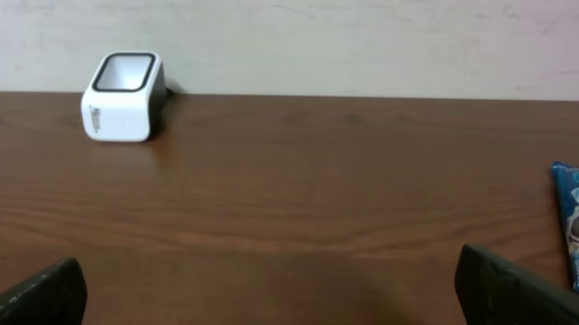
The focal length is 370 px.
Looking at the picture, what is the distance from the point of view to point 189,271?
30.1cm

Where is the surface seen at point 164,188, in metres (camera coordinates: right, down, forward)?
(-0.136, 0.028, 0.392)

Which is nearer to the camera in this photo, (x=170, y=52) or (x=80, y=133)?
(x=80, y=133)

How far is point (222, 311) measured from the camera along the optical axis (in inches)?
10.70

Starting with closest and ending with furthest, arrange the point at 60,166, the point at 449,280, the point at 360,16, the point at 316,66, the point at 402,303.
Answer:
the point at 402,303
the point at 449,280
the point at 60,166
the point at 360,16
the point at 316,66

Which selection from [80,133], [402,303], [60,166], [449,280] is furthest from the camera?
[80,133]

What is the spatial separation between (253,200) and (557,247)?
0.917 feet

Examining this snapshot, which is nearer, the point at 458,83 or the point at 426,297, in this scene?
the point at 426,297

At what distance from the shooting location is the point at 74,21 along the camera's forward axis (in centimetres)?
52.5

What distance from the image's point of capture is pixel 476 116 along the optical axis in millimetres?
564

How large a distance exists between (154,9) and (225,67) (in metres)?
0.134

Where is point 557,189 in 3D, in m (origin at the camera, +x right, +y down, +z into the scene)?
(0.273, 0.027, 0.397)

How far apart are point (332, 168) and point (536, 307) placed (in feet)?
1.194

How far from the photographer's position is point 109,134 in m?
0.453

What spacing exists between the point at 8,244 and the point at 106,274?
0.347 ft

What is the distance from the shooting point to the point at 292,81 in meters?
0.587

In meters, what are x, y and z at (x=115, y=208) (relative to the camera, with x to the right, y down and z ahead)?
(-0.176, 0.047, 0.362)

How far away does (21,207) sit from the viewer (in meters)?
0.355

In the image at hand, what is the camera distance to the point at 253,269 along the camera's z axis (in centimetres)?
30.6

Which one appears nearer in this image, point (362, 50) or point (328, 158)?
point (328, 158)

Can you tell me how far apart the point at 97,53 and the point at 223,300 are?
46.5cm

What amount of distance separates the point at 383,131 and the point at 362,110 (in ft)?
0.222

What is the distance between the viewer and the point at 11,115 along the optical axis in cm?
52.6
